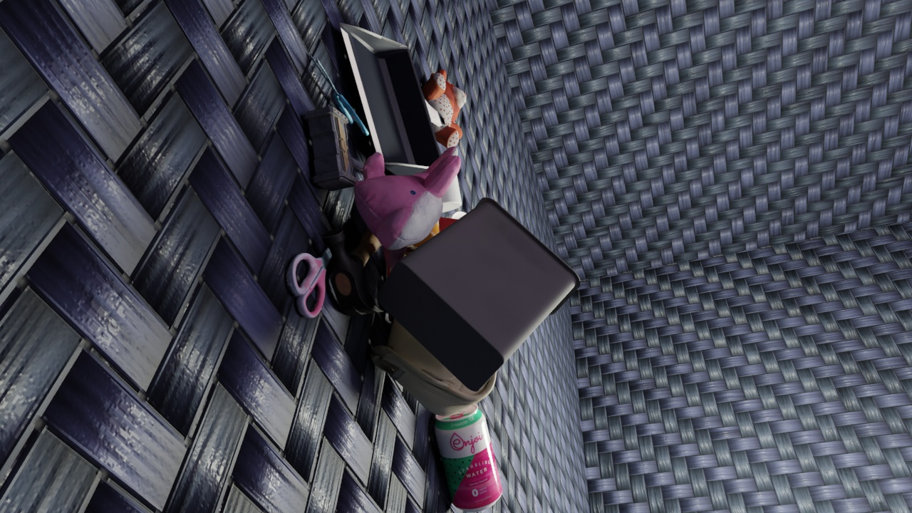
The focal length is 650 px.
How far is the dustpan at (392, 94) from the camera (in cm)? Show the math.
Edges: (341, 24), (429, 165)
True size across the view ≈ 28.2 cm
Size in the image = √((429 − 341)² + (165 − 24)²) = 166 px
Depth = focal length × true size / size in the image = 650 × 28.2 / 166 = 110.4 cm
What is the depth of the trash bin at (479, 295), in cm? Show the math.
Edges: (528, 230), (419, 343)
True size across the view ≈ 21.5 cm
Size in the image = √((528 − 419)² + (343 − 230)²) = 157 px
Depth = focal length × true size / size in the image = 650 × 21.5 / 157 = 89.0 cm
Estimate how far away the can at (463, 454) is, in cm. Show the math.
Edges: (457, 413), (480, 510)
True size across the view ≈ 16.8 cm
Size in the image = √((480 − 457)² + (510 − 413)²) = 100 px
Depth = focal length × true size / size in the image = 650 × 16.8 / 100 = 109.2 cm
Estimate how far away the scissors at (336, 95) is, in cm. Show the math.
Edges: (310, 55), (369, 136)
True size across the view ≈ 14.1 cm
Size in the image = √((369 − 310)² + (136 − 55)²) = 100 px
Depth = focal length × true size / size in the image = 650 × 14.1 / 100 = 91.7 cm
